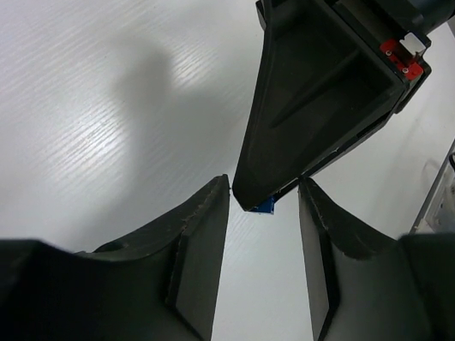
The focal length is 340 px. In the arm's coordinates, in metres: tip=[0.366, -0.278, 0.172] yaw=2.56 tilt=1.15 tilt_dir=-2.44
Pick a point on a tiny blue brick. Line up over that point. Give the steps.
Tiny blue brick: at (266, 207)
Spot straight below the gripper: (262, 185)
Offset right in the picture ≈ 0.003 m
Offset up in the picture ≈ -0.010 m
Picture right, in the arm's axes = (cos(yaw), sin(yaw)) = (cos(2.56), sin(2.56)) = (-0.836, 0.549)
Picture up, in the arm's axes = (-sin(yaw), cos(yaw)) = (-0.549, -0.836)
Move = offset right × picture right + offset up × picture up = 0.003 × (-0.836, 0.549) + (-0.010) × (-0.549, -0.836) = (0.003, 0.010) m
Goal = tip + move = (0.366, -0.278) + (0.003, 0.010) = (0.369, -0.268) m
Length of the move = √(0.003² + 0.010²) = 0.010 m
Lined up before the move (within 0.02 m)? 0.010 < 0.02, so yes
